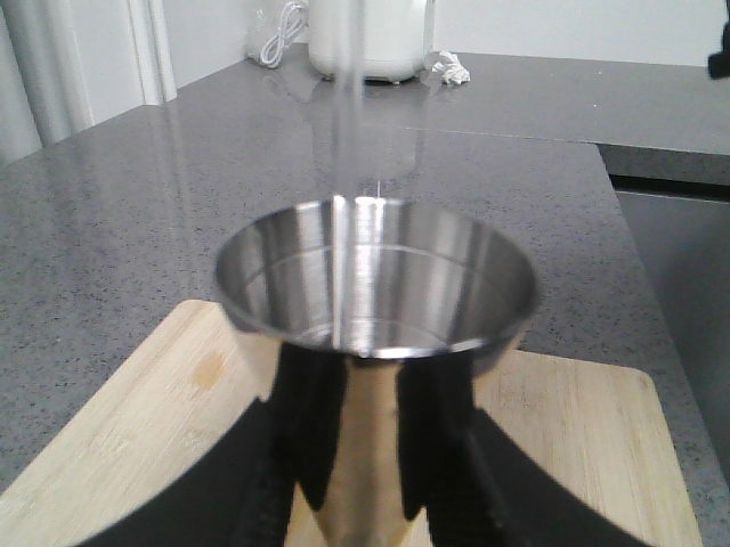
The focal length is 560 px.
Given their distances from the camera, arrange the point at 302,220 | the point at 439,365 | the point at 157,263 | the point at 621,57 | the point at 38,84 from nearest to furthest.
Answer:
the point at 439,365 < the point at 302,220 < the point at 157,263 < the point at 38,84 < the point at 621,57

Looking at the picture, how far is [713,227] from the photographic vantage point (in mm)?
689

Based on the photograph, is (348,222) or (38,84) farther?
(38,84)

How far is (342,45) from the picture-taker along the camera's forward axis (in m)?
0.91

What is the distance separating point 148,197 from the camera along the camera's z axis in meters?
0.53

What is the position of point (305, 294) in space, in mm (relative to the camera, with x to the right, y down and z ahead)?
(-11, 8, 101)

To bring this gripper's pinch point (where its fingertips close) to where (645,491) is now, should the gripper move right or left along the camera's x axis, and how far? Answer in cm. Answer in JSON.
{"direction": "right", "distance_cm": 11.8}

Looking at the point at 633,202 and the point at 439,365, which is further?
the point at 633,202

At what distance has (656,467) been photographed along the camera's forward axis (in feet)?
0.82

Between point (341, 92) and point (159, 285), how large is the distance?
0.58m

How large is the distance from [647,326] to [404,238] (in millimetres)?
324

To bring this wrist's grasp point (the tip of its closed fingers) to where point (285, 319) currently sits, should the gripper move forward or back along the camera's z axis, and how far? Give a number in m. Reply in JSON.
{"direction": "back", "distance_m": 0.017}

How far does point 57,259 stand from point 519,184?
1.410 feet

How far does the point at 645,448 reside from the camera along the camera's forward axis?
0.26 meters

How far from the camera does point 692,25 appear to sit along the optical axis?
1.10 metres

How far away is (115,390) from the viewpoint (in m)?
0.28

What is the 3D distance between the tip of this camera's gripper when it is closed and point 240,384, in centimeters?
18.9

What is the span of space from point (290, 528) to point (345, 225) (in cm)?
16.8

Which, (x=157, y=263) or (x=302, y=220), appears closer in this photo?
(x=302, y=220)

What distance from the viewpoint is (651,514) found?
0.23 metres

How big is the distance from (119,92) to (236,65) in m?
0.34

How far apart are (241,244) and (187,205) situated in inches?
18.01

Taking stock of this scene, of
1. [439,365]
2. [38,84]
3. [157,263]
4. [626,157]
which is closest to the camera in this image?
[439,365]

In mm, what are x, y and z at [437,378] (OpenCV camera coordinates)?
(8, 15, 67)

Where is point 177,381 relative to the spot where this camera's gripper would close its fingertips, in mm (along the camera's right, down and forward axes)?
(-97, 34, 175)

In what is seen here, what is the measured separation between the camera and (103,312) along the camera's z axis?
1.223ft

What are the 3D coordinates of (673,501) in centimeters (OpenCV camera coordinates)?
(12.7, 10.4, 23.4)
